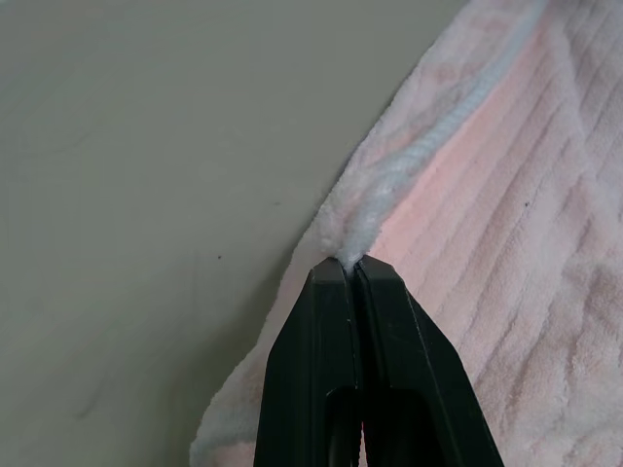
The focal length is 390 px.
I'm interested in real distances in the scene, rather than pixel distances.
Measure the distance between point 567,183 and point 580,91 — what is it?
0.230 ft

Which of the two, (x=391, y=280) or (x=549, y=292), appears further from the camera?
(x=549, y=292)

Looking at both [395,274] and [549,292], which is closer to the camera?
[395,274]

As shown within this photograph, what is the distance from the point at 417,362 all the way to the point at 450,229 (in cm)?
9.5

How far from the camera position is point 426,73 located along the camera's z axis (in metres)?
0.218

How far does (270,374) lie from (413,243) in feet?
0.294

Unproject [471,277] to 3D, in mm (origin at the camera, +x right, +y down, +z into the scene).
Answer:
(57, 15, 136)

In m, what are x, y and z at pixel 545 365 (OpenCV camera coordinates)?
(0.071, 0.040, 0.115)

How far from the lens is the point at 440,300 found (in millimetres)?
128

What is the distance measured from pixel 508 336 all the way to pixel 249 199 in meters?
0.135

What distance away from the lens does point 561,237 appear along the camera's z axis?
147mm

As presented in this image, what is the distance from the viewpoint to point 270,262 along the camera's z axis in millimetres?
177

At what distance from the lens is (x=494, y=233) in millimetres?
147

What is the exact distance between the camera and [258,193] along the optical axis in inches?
8.05

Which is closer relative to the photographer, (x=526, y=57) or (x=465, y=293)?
(x=465, y=293)

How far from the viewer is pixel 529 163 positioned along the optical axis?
17.0cm

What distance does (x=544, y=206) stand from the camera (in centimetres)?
15.5

